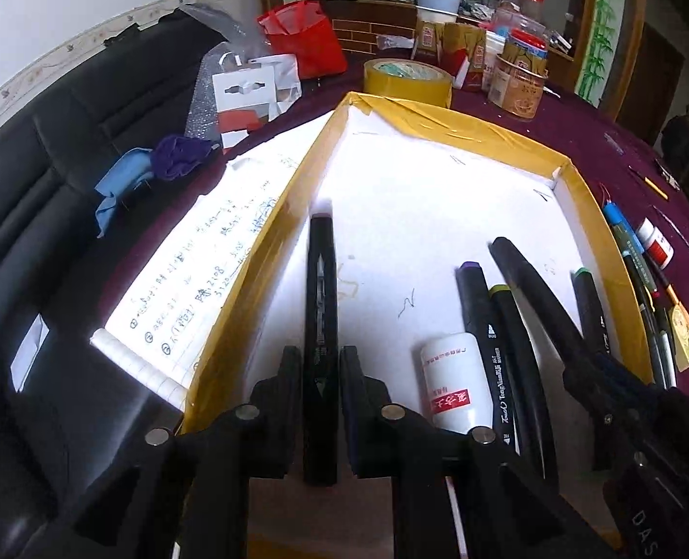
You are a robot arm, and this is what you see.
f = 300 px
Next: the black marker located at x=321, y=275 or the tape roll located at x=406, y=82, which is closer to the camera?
The black marker
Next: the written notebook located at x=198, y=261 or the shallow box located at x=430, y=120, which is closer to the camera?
The written notebook
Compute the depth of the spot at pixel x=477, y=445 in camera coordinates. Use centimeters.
About 6.5 cm
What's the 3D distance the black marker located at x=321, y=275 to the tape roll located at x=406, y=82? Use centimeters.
About 25.3 cm
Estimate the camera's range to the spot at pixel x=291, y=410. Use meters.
About 0.080 m
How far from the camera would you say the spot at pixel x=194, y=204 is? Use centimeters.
About 19.1 cm
